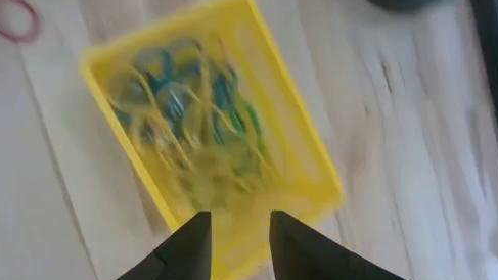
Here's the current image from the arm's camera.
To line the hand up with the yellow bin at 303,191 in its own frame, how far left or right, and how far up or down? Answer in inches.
right by 2.2, down by 1.8
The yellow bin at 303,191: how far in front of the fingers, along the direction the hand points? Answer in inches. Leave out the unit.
5.0
